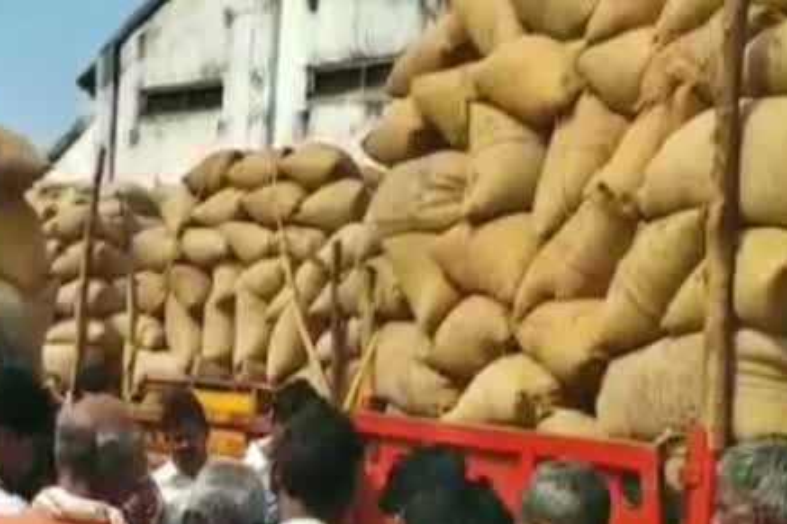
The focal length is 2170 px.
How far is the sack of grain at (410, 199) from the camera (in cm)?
699.2
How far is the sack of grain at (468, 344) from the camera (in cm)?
643.8
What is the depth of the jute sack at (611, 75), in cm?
577.0
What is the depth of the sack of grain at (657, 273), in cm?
533.2
